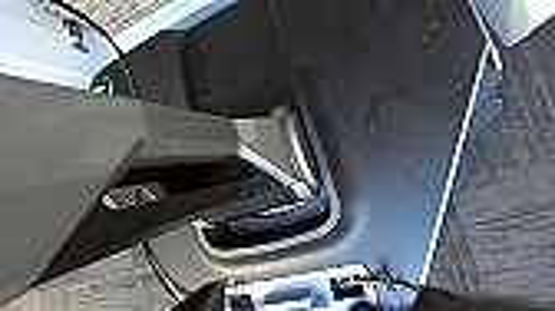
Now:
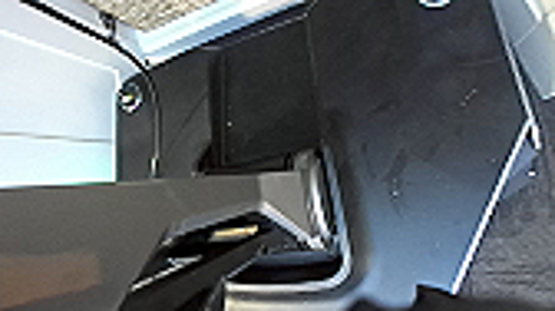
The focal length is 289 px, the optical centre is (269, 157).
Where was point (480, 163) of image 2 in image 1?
[448, 92]
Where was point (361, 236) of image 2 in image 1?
[347, 182]
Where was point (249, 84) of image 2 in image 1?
[220, 58]
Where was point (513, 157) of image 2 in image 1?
[478, 82]
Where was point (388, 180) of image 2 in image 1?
[365, 124]
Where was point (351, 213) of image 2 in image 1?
[334, 161]
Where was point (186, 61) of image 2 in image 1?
[157, 44]
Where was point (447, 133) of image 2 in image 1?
[414, 70]
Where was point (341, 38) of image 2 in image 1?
out of view
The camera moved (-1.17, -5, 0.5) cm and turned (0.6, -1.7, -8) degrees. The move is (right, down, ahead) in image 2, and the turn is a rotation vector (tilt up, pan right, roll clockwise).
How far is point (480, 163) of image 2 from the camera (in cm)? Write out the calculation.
Same point in image 1: (448, 92)
Lens distortion: small
With the camera's turn undone = (448, 92) rotated by (-0.6, 1.7, 8) degrees = (467, 120)
Parallax in y = 120 − 163 = -43 px
Pixels from centre = 120 − 157 = -37 px
Depth = (focal length × move down − pixels from centre × move ahead) / parallax = (289 × (-5) − (-37) × 0.5) / (-43) = (-1445 − (-18.5)) / (-43) = -1426.5 / (-43) = 33.2 cm
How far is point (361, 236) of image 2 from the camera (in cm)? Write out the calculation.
Same point in image 1: (347, 182)
Lens distortion: small
With the camera's turn undone = (347, 182) rotated by (-0.6, 1.7, 8) degrees = (352, 197)
Parallax in y = 197 − 236 = -39 px
Pixels from centre = 197 − 157 = 40 px
Depth = (focal length × move down − pixels from centre × move ahead) / parallax = (289 × (-5) − 40 × 0.5) / (-39) = (-1445 − 20) / (-39) = -1465 / (-39) = 37.6 cm
